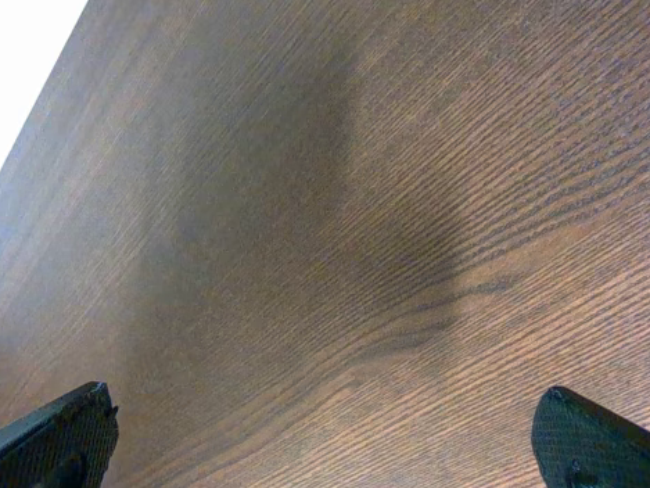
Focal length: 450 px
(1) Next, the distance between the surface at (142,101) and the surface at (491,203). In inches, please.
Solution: 11.4
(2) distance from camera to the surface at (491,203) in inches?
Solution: 8.1
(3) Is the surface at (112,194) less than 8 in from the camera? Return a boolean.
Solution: False
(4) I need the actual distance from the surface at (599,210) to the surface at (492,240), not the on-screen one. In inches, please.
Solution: 1.7
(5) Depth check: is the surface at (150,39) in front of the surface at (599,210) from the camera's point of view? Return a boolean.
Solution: False
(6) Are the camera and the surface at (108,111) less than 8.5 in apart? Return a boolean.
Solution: False
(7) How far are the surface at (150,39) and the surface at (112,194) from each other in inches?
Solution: 5.1
